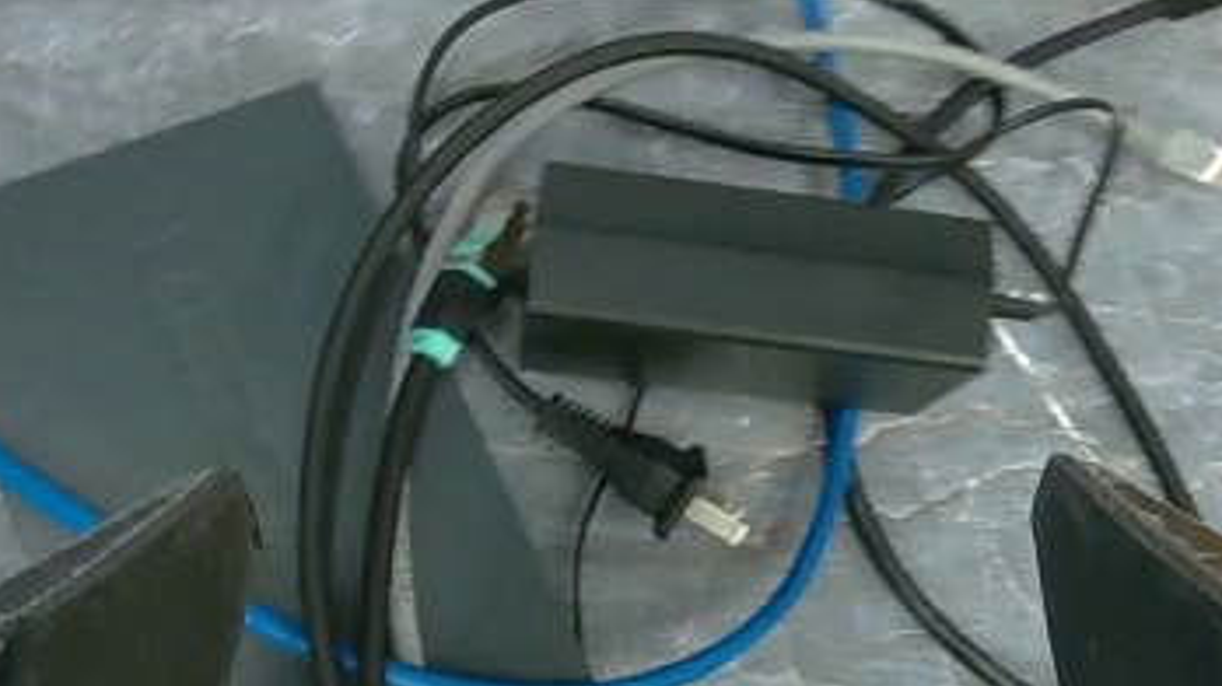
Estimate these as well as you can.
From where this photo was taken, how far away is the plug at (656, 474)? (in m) I'd estimate 0.33 m.
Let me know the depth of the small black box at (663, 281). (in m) 0.30 m from the camera.
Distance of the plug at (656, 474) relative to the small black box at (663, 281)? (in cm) I get 5 cm.
